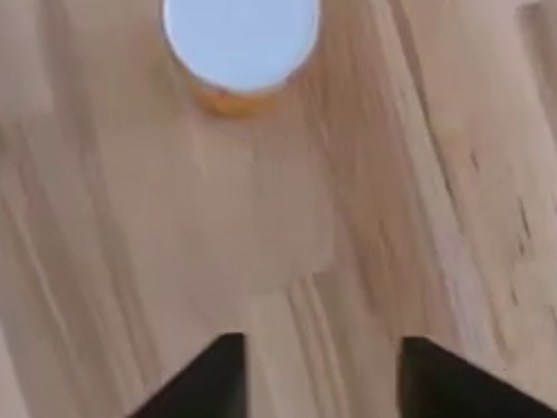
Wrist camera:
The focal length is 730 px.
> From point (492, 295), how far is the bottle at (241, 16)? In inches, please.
5.7 inches
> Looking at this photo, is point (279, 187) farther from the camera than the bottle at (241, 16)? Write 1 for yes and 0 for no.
1
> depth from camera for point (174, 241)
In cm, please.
27.4 centimeters
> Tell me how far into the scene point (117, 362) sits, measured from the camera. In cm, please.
27.0 centimeters
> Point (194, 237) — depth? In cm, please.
27.5 centimeters
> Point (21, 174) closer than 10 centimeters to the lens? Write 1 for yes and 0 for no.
0
